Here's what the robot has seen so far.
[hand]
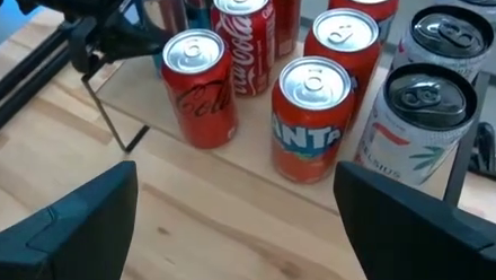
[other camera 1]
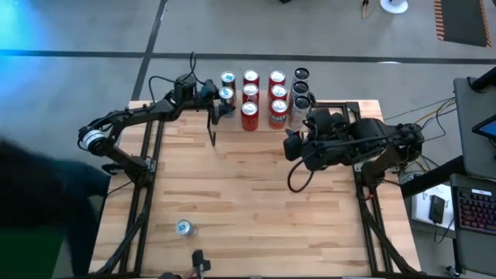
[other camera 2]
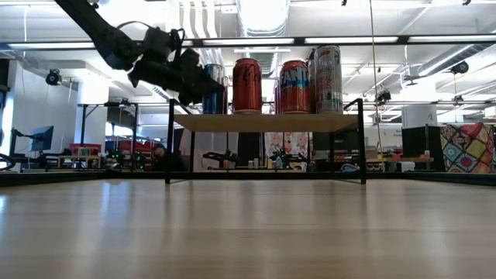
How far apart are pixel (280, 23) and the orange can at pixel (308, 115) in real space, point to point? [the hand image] 0.170 meters
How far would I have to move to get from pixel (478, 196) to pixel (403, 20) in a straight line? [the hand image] About 1.584 meters.
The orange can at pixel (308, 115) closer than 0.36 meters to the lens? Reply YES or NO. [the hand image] YES
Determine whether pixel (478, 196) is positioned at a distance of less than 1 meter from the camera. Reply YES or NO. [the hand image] YES
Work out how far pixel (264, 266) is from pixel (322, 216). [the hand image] Estimated: 0.104 meters.
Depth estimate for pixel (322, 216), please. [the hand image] 0.516 meters, roughly.
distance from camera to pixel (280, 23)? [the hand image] The camera is 0.412 meters from pixel (280, 23).
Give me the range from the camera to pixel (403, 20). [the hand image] 1.878 meters, roughly.
